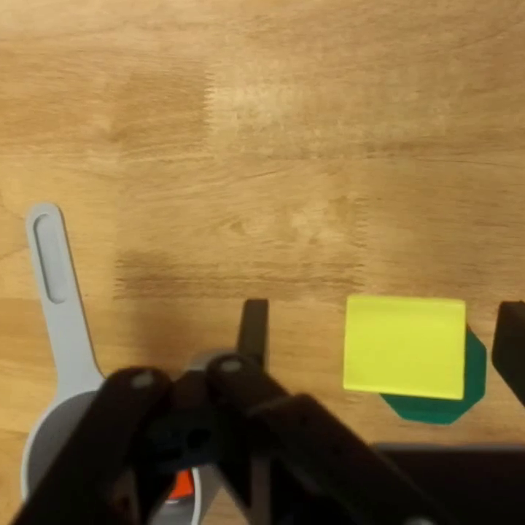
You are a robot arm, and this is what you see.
(1) Is the yellow block at <406, 330> thinner than 0.8 inches in width?
Solution: nope
(2) From the yellow block at <406, 330> to the green block at <418, 409>: what is the 3D move in camera-relative left/right, up/down and forward/back?
Solution: 0.4 inches right, 1.2 inches down, 1.0 inches forward
